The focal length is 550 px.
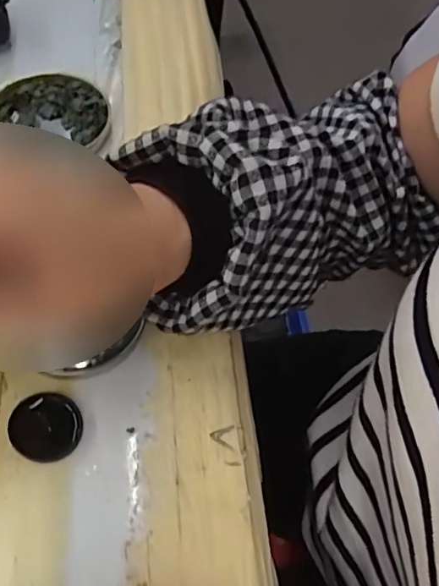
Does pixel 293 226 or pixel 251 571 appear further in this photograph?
pixel 293 226

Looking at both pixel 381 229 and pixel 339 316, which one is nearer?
pixel 381 229

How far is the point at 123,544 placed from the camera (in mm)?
232

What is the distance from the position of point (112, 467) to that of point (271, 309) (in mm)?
124

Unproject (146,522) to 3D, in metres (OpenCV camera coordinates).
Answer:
(-0.034, 0.108, 0.239)

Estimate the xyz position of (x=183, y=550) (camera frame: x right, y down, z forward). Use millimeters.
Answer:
(-16, 118, 232)

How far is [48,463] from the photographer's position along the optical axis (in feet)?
0.821

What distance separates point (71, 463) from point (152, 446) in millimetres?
41

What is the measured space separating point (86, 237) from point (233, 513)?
0.141 meters

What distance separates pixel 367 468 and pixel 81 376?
159 mm

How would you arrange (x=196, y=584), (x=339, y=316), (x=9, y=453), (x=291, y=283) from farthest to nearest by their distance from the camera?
1. (x=339, y=316)
2. (x=291, y=283)
3. (x=9, y=453)
4. (x=196, y=584)

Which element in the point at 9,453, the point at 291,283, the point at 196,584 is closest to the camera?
the point at 196,584

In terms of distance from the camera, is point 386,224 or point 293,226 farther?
point 386,224

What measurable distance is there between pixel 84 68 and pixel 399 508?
0.399 metres

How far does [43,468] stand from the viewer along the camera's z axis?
0.816ft

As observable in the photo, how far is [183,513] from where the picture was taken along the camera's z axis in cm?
24.4

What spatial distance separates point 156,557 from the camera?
0.752ft

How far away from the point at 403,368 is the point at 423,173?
143 millimetres

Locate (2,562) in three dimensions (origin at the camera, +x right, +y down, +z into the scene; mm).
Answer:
(-98, 122, 220)

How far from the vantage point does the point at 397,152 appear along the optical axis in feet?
1.117

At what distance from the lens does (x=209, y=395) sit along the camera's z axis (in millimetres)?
281

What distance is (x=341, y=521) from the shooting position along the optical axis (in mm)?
319

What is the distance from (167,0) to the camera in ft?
1.511
